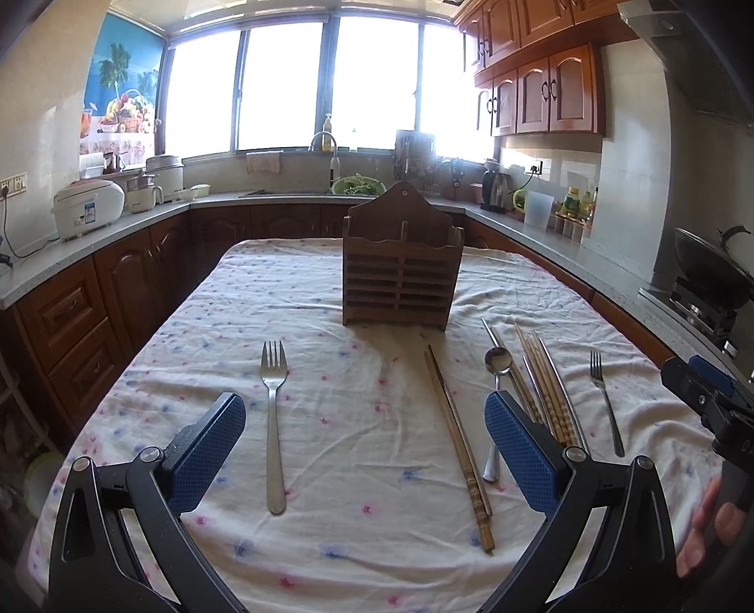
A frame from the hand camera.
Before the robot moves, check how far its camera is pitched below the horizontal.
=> 27 degrees
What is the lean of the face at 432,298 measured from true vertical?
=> 1 degree
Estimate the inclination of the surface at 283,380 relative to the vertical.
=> 90 degrees
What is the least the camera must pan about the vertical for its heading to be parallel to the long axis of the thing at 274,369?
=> 17 degrees
